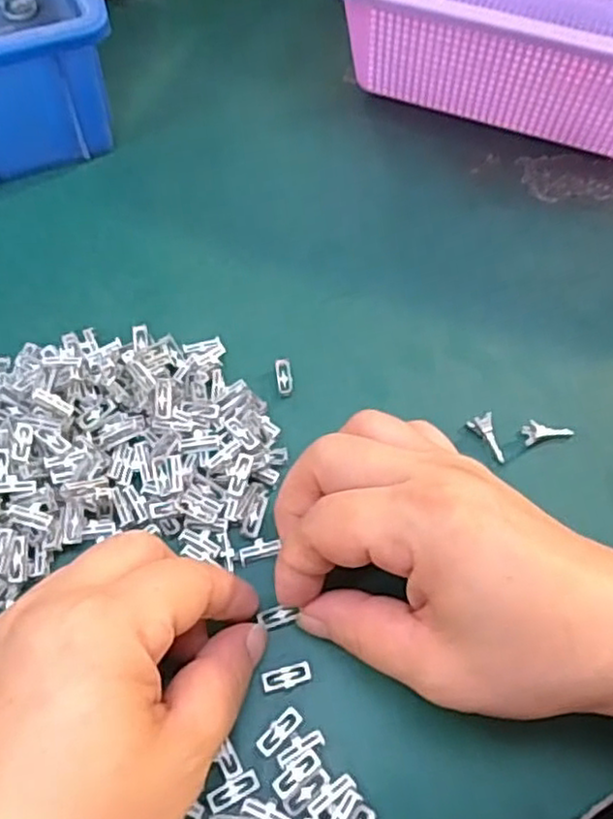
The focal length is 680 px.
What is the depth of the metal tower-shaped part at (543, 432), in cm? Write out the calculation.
Opposite edges: (523, 443), (574, 431)
True span ≈ 2.1 cm
Apparent span = √((574 - 523)² + (443 - 431)²) = 52 px
Depth = focal length · true span / apparent span = 680 · 2.1 / 52 = 27.5 cm
